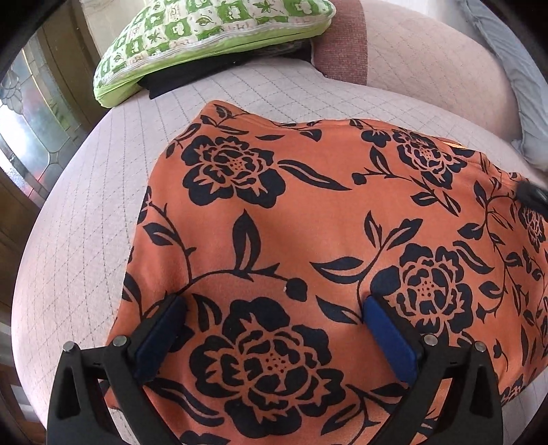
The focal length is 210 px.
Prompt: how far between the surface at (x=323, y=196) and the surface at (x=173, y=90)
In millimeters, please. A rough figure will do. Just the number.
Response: 395

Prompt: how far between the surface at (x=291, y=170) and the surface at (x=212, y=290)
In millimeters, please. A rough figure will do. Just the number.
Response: 98

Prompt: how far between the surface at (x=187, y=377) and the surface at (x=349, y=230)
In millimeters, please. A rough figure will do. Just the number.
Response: 128

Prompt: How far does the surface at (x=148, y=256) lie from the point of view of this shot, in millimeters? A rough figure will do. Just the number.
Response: 110

